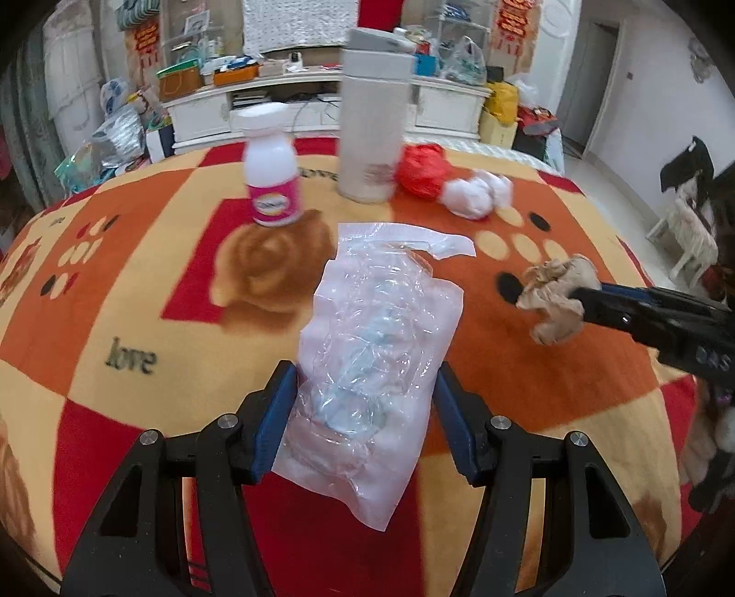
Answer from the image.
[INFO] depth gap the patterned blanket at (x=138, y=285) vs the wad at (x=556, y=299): 63 millimetres
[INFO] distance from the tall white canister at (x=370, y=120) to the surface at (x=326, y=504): 275 millimetres
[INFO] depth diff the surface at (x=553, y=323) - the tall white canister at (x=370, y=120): -72 millimetres
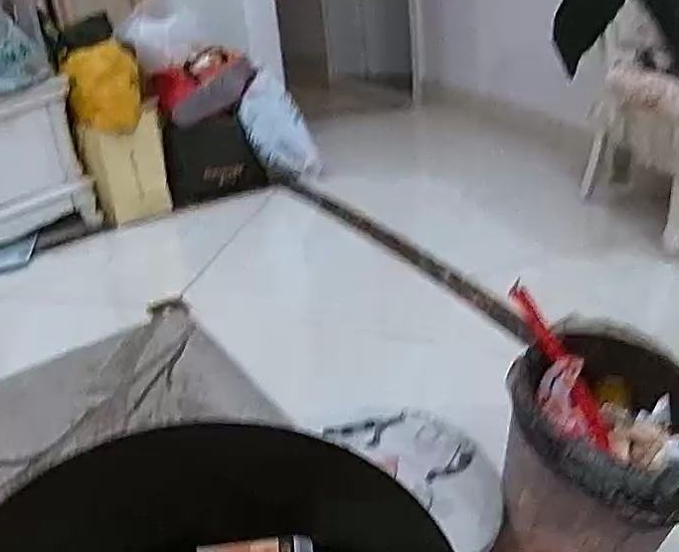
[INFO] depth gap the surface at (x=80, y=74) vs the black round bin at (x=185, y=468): 1320 millimetres
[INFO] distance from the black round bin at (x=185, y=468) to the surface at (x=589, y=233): 1750 millimetres
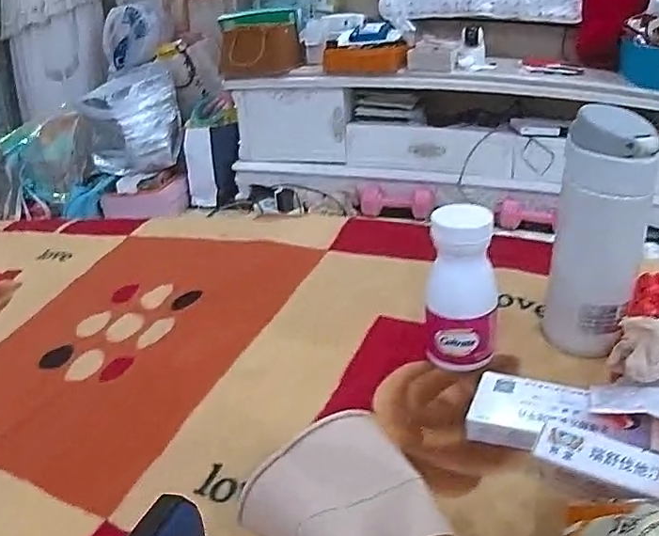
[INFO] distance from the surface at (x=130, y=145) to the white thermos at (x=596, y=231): 1953 millimetres
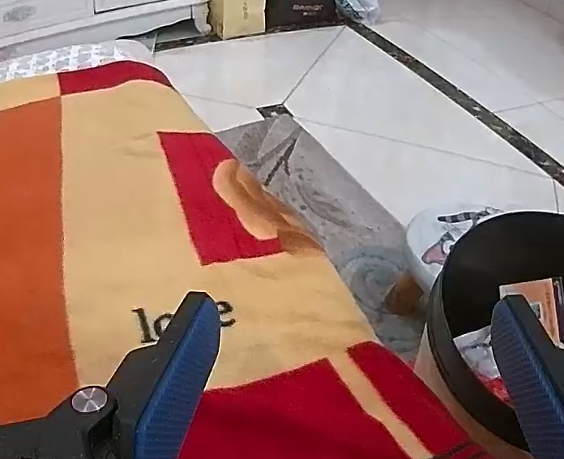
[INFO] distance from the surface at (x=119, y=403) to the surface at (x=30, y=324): 207 millimetres
